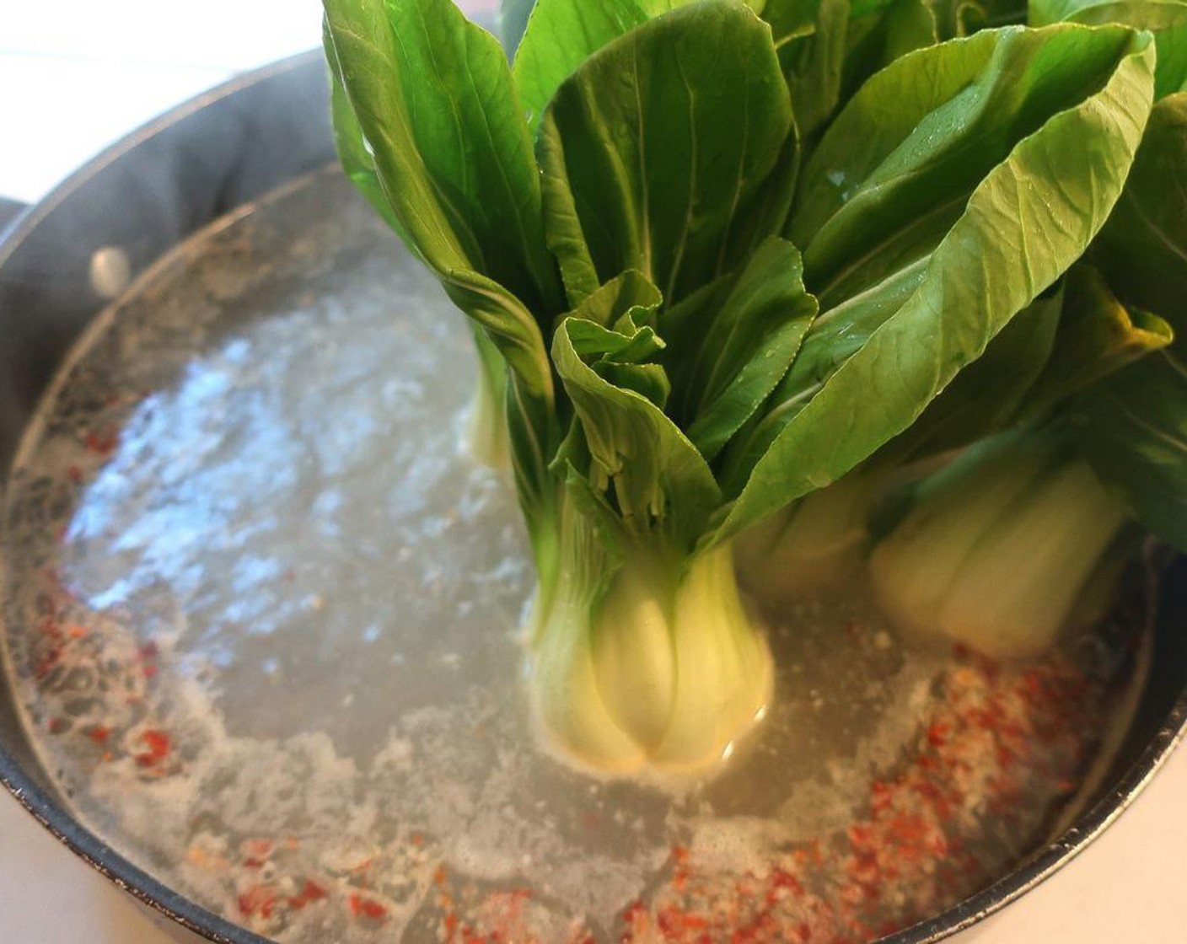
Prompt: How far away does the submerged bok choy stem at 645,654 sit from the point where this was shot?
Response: The camera is 34.0 cm from the submerged bok choy stem at 645,654.

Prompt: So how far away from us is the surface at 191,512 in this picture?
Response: Its depth is about 41.3 cm.

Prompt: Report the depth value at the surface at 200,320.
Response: I'd say 46.7 cm.

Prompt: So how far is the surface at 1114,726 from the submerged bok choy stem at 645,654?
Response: About 11.9 cm apart.

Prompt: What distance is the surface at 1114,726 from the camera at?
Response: Estimated at 37.4 cm.

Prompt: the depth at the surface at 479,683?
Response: About 37.4 cm from the camera.

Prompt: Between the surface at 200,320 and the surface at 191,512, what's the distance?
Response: Just about 7.9 cm.

